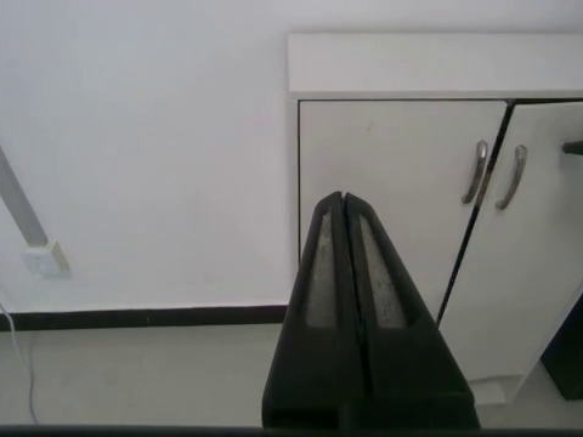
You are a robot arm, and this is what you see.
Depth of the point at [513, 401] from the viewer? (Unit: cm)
From where the picture was taken, the point at [513, 401] is about 104.7 centimeters away.
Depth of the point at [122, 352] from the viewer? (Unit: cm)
From where the picture was taken, the point at [122, 352] is about 118.4 centimeters away.
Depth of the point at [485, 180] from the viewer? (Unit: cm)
From where the picture was taken, the point at [485, 180] is about 57.7 centimeters away.
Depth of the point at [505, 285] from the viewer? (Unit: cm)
From where the picture was taken, the point at [505, 285] is about 72.4 centimeters away.
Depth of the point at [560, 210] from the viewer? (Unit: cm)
From where the picture was taken, the point at [560, 210] is about 61.9 centimeters away.
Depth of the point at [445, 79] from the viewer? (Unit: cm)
From where the picture was taken, the point at [445, 79] is about 52.1 centimeters away.
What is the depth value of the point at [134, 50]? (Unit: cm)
The distance between the lens and the point at [134, 50] is 76.5 centimeters.
